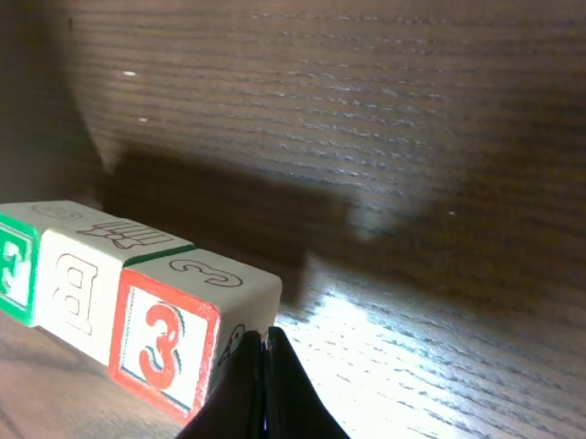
Input: Could you estimate how far the spot at (216, 301) is from the camera, in millimeters? Roughly is fine. Format: JSON
Output: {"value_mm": 84}
Input: need distance the spot at (481, 43) to the spot at (425, 326)
Report lengths in millimeters. Roughly is fine. Format: JSON
Output: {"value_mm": 73}
Input: Is the gap between the camera and the spot at (464, 90) smaller than 170 mm? Format: JSON
Output: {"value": true}
Input: Determine whether the spot at (425, 326) is positioned farther from the camera than the spot at (222, 289). Format: JSON
Output: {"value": true}
